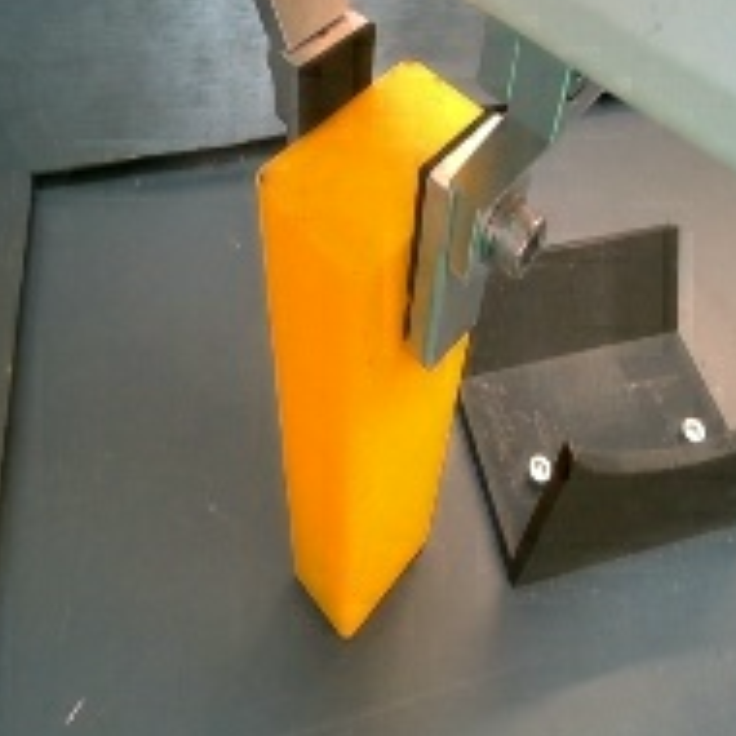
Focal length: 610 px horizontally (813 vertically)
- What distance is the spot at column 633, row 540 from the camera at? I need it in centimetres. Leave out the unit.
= 25
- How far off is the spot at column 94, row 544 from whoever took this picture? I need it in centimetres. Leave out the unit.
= 25
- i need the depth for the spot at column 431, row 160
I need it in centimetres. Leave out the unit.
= 13
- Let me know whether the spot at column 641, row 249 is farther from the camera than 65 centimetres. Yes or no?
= no
